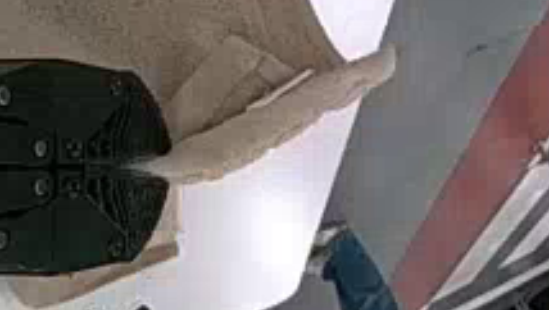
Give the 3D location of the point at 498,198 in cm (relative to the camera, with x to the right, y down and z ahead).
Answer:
(165.4, 32.2, 390.5)

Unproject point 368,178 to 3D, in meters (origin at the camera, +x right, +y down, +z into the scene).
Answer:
(0.457, 0.112, 2.654)

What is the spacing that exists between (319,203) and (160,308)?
26.4 centimetres

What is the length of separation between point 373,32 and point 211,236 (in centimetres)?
32.7

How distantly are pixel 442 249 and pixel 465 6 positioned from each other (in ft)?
8.845

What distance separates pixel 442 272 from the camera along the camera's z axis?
15.719ft

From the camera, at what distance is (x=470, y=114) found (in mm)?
2623

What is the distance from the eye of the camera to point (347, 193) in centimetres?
269.0

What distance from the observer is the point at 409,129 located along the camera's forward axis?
2.461 m

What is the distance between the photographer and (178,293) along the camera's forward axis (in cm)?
77.9

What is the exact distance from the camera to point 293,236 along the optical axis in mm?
800

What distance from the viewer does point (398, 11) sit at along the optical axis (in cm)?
181.2

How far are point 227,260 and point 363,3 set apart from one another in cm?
41.4

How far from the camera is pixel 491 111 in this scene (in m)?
2.711

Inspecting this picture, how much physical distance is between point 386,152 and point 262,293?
1.729 metres

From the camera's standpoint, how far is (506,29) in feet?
7.147

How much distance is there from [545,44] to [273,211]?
220.5cm

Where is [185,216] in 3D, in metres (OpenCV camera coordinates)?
(-0.097, 0.070, 0.645)
